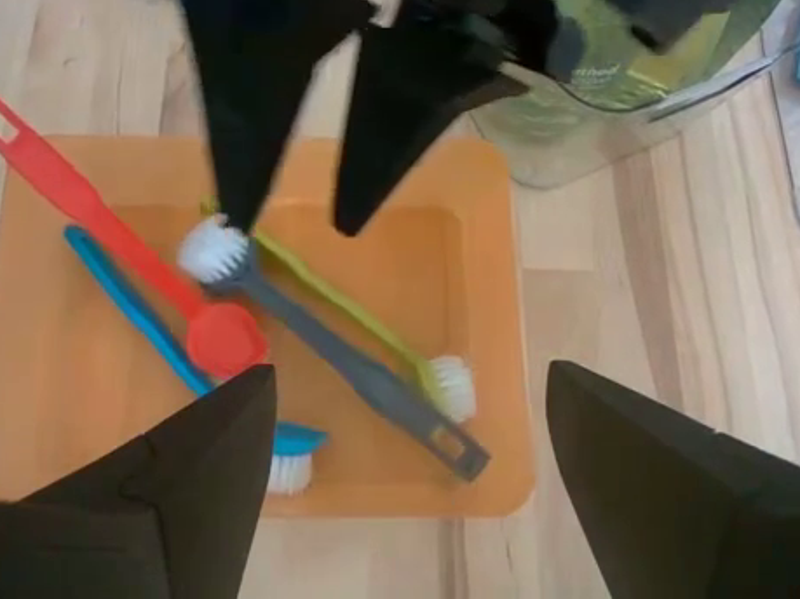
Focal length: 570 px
Lateral offset direction of the orange tray at <481, 321> relative to the TCP: left or right?
=> Right, that's it.
sideways move needed to align with the red brush at <89, 197> (cm)?
=> Maybe 15 centimetres to the left.
what's the forward distance to the red brush at <89, 197> from the fingertips along the gripper's pointing direction
Answer in cm.
=> Still 19 centimetres.
How far must you still advance to be level with the orange tray at <481, 321> (cm)?
=> 22 centimetres in the pointing direction.
Which way is the dark grey brush at <333, 347> from the gripper, left or right?
=> left
Project the fingertip-to-yellow-green brush at <422, 373> vector onto the approach axis: how long is it (cm)?
=> I'd say 18 centimetres.
Along the line the hand is pointing, how far ahead of the fingertips does the blue brush at <159, 347> lie (cm)?
=> Something like 18 centimetres.
